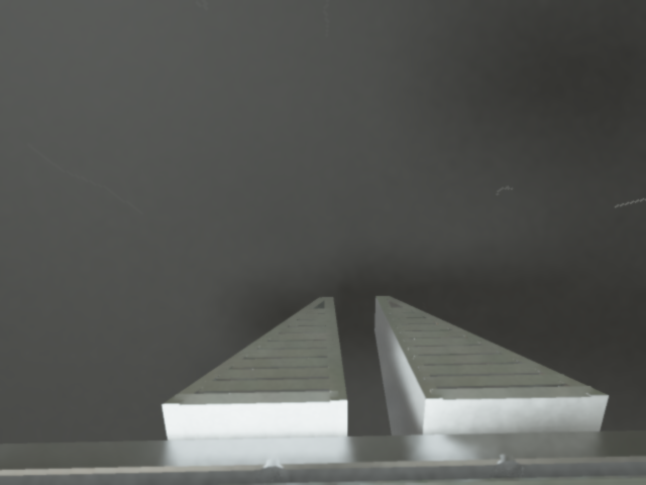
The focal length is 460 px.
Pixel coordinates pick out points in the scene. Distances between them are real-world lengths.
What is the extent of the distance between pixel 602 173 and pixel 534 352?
6.8 cm

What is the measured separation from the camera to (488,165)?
12.2 centimetres

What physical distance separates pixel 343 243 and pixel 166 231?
0.05 m

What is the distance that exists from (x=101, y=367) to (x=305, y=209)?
0.09 metres

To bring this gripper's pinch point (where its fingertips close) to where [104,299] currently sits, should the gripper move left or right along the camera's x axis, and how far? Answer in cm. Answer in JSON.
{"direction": "left", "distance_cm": 7.3}

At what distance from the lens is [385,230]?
0.13 meters

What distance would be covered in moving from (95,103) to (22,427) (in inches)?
4.83

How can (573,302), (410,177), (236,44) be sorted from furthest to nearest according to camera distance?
(573,302) > (410,177) > (236,44)

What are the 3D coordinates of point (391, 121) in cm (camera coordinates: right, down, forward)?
(1.7, -3.0, 11.4)

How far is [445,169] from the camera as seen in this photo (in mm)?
122

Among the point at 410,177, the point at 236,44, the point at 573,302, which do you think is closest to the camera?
the point at 236,44

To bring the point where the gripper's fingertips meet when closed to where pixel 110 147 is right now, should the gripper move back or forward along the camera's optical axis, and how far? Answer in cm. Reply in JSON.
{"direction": "back", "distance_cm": 1.8}

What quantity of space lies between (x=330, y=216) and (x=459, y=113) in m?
0.04

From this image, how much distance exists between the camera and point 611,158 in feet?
0.41

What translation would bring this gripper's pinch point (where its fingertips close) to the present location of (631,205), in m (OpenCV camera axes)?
(0.081, -0.031, 0.004)

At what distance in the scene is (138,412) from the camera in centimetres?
16.1

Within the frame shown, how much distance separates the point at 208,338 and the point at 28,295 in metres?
0.05

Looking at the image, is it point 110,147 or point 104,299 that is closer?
point 110,147

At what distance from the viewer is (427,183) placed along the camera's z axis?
0.12 meters

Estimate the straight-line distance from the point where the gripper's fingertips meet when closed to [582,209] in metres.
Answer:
0.07

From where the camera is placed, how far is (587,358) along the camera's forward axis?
166mm

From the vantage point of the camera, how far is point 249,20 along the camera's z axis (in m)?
0.10

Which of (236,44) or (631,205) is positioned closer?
(236,44)

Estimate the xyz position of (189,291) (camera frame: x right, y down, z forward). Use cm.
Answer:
(-4.0, 1.5, 13.5)

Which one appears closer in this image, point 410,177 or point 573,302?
point 410,177

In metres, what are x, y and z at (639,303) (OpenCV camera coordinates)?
(0.107, 0.021, 0.154)

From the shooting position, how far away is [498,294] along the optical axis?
0.480 feet
